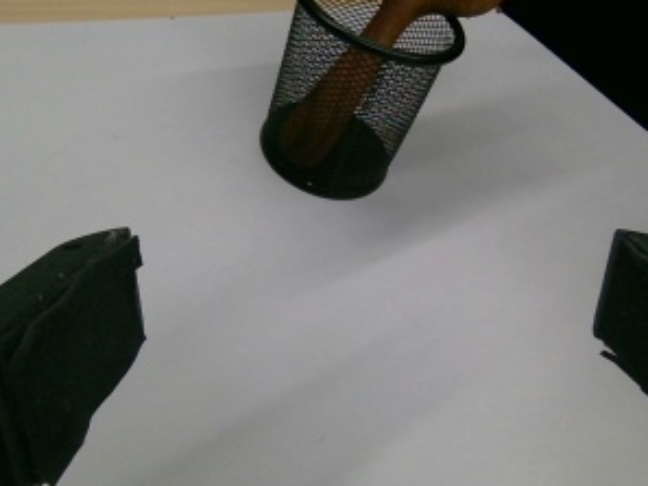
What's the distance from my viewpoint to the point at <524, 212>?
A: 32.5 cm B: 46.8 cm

A

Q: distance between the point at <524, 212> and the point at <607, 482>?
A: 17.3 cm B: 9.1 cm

A

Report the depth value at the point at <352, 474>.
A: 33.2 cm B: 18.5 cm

B

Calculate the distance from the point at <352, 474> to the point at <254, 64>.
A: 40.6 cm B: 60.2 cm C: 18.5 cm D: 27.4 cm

D

